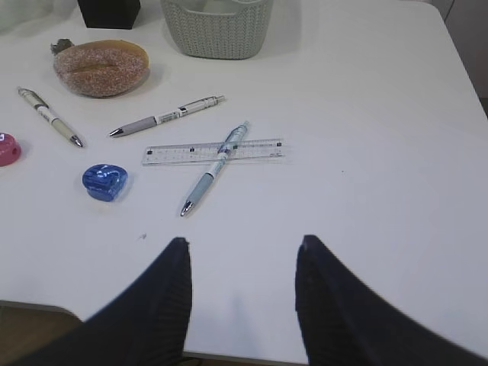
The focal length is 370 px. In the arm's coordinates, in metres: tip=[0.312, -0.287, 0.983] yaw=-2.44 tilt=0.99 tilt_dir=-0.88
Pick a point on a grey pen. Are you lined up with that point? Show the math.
Grey pen: at (200, 104)
Going straight down, the gripper lands at: (235, 343)
Offset right in the picture ~ -0.042 m
Offset up in the picture ~ 0.277 m
Picture right, in the arm's axes = (cos(yaw), sin(yaw)) = (cos(-2.44), sin(-2.44)) = (-0.764, -0.645)
Picture up, in the arm's axes = (-sin(yaw), cos(yaw)) = (0.645, -0.764)
Move = offset right * picture right + offset up * picture up = -0.042 * (-0.764, -0.645) + 0.277 * (0.645, -0.764) = (0.211, -0.185) m
Goal = tip + move = (0.312, -0.287) + (0.211, -0.185) = (0.523, -0.472) m
Length of the move = sqrt(0.211**2 + (-0.185)**2) = 0.281 m
Lined up (within 0.02 m)? 0.281 >= 0.02, so no
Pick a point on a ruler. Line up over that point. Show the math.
Ruler: at (253, 149)
Going straight down, the gripper lands at: (235, 343)
Offset right in the picture ~ 0.021 m
Offset up in the picture ~ 0.203 m
Picture right, in the arm's axes = (cos(yaw), sin(yaw)) = (cos(-2.44), sin(-2.44)) = (-0.764, -0.645)
Picture up, in the arm's axes = (-sin(yaw), cos(yaw)) = (0.645, -0.764)
Move = offset right * picture right + offset up * picture up = 0.021 * (-0.764, -0.645) + 0.203 * (0.645, -0.764) = (0.115, -0.169) m
Goal = tip + move = (0.312, -0.287) + (0.115, -0.169) = (0.427, -0.456) m
Length of the move = sqrt(0.115**2 + (-0.169)**2) = 0.204 m
Lined up already (within 0.02 m)? 0.204 >= 0.02, so no
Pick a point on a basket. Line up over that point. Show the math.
Basket: at (226, 30)
Going straight down, the gripper lands at: (235, 343)
Offset right in the picture ~ -0.010 m
Offset up in the picture ~ 0.377 m
Picture right, in the arm's axes = (cos(yaw), sin(yaw)) = (cos(-2.44), sin(-2.44)) = (-0.764, -0.645)
Picture up, in the arm's axes = (-sin(yaw), cos(yaw)) = (0.645, -0.764)
Move = offset right * picture right + offset up * picture up = -0.010 * (-0.764, -0.645) + 0.377 * (0.645, -0.764) = (0.251, -0.282) m
Goal = tip + move = (0.312, -0.287) + (0.251, -0.282) = (0.563, -0.569) m
Length of the move = sqrt(0.251**2 + (-0.282)**2) = 0.378 m
Lined up already (within 0.02 m)? 0.378 >= 0.02, so no
